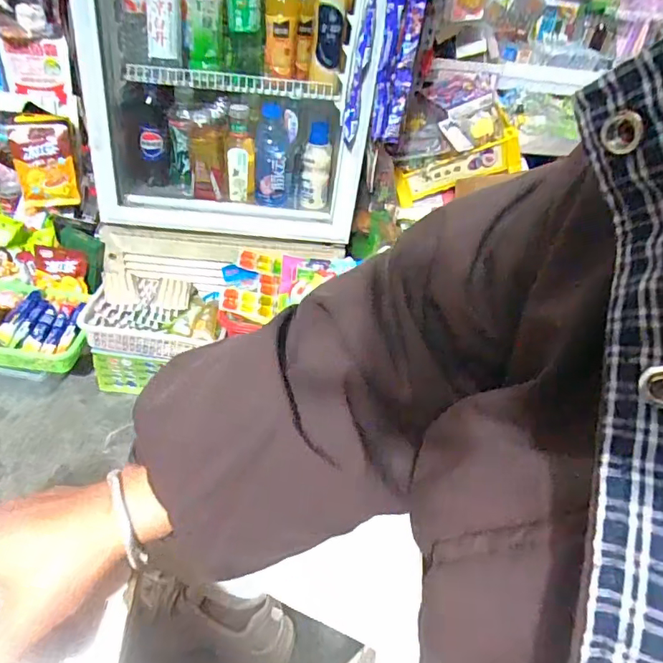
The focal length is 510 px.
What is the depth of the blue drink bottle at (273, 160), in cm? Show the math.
Endpoints: (272, 100), (269, 206)
Real size ~ 22.6 cm
Size in the image = sqrt((272 - 269)**2 + (206 - 100)**2) = 106 px
Distance = focal length * real size / size in the image = 510 * 22.6 / 106 = 108.7 cm
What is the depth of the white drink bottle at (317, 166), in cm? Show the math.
Endpoints: (319, 120), (312, 211)
Real size ~ 19.5 cm
Size in the image = sqrt((319 - 312)**2 + (211 - 120)**2) = 91 px
Distance = focal length * real size / size in the image = 510 * 19.5 / 91 = 109.3 cm
